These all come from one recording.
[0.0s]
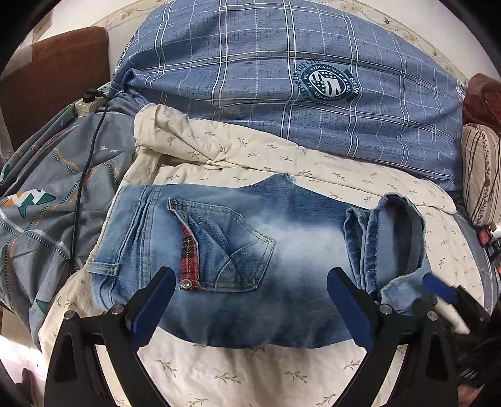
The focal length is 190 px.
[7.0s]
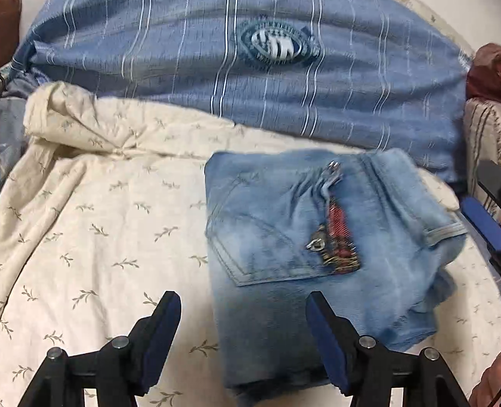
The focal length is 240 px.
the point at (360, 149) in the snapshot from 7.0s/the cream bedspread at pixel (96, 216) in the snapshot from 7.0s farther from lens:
The point at (360, 149) in the snapshot from 7.0s
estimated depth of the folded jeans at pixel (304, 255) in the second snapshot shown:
6 inches
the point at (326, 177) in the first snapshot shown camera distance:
14 inches
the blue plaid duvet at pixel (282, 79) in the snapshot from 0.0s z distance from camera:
13 inches
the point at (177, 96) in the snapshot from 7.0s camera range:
14 inches
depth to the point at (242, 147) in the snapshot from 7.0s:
14 inches
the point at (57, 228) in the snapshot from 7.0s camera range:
8 inches
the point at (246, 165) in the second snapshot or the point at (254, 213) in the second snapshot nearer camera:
The point at (254, 213) in the second snapshot
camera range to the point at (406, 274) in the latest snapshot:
5 inches
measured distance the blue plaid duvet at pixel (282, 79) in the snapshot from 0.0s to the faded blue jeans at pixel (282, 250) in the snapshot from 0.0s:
14 inches
